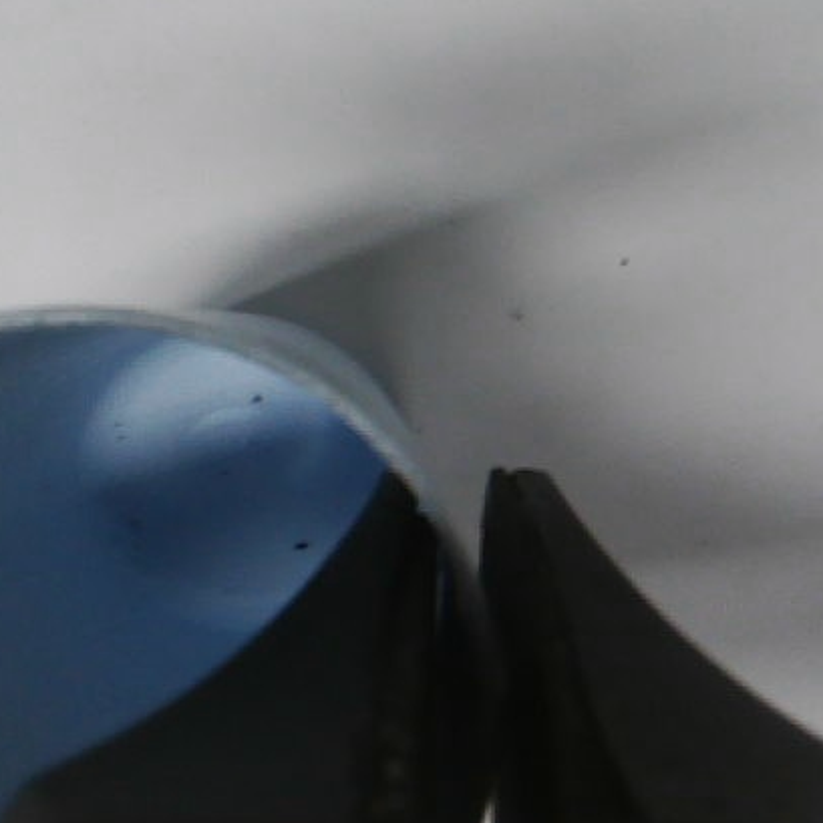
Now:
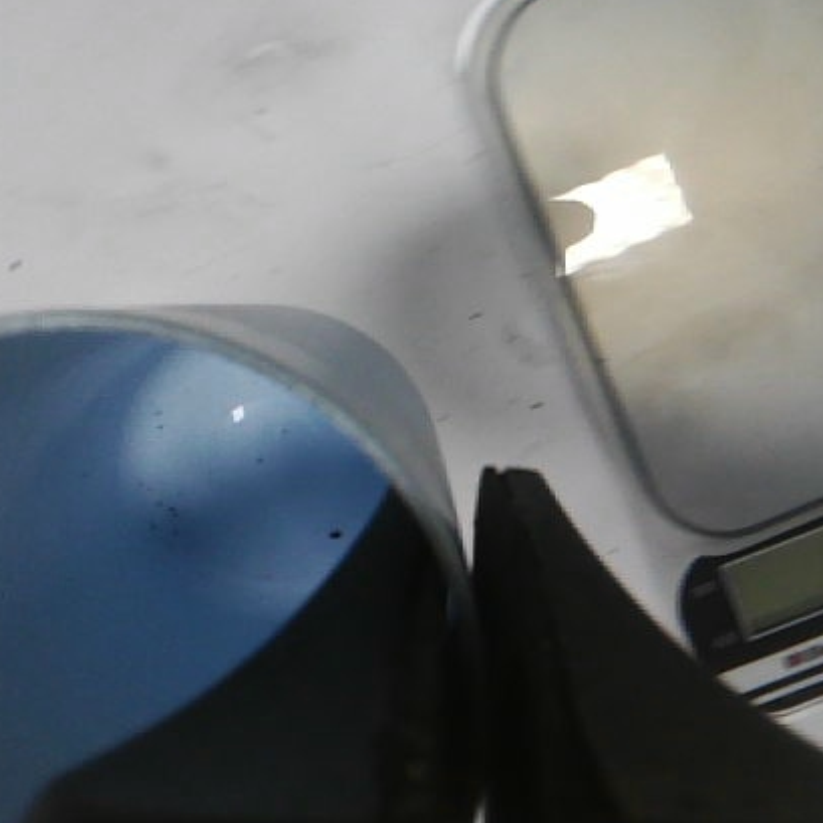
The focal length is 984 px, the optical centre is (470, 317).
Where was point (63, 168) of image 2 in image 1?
out of view
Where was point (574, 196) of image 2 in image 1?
out of view
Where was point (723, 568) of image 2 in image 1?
out of view
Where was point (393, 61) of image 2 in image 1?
out of view
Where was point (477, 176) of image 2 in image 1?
out of view
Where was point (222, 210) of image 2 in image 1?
out of view
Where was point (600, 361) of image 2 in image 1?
out of view
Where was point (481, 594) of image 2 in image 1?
on the gripper
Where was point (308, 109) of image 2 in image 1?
out of view
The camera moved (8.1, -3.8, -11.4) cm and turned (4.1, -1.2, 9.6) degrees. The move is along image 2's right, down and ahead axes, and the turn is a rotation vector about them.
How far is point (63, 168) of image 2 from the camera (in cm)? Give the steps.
Same point in image 1: out of view, so can't triangulate
Depth: about 27.3 cm
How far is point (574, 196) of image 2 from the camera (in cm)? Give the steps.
Same point in image 1: out of view, so can't triangulate
Depth: about 23.0 cm
